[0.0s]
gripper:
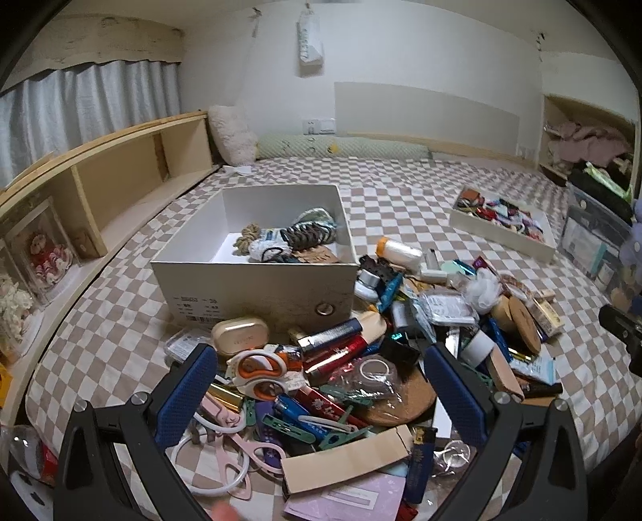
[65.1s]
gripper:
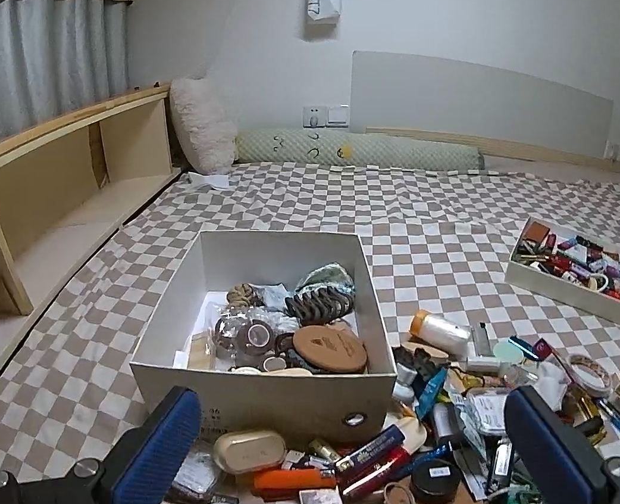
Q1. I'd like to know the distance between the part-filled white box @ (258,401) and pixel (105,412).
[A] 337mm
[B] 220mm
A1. B

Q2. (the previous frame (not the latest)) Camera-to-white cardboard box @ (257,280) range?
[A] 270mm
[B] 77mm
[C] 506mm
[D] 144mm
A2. A

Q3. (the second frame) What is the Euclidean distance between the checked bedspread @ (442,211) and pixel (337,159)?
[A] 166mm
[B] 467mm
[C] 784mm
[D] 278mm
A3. B

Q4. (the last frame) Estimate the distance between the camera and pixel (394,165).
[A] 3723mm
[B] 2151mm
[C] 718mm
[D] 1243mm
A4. D

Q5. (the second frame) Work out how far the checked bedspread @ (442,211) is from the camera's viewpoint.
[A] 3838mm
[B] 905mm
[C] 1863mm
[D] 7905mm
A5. B

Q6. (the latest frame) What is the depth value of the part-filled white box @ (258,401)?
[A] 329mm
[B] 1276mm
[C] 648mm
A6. A

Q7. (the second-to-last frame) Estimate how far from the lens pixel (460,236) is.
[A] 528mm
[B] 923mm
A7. A

